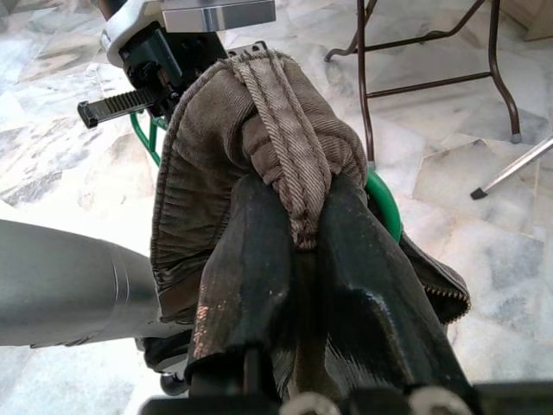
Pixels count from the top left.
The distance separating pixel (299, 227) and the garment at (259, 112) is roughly 2.7 cm.
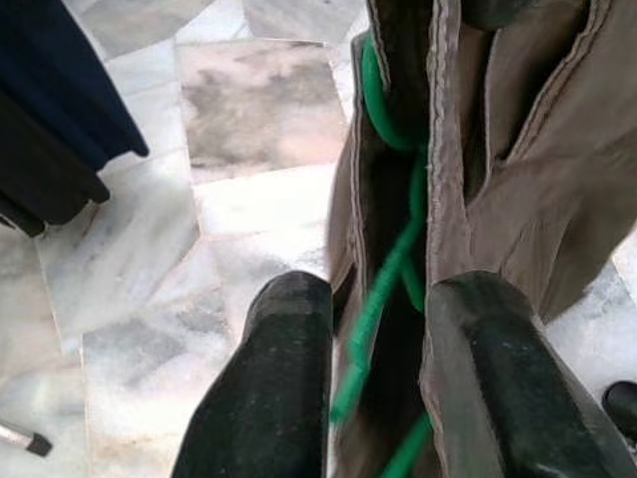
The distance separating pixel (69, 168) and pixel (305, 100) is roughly 43.4 cm.
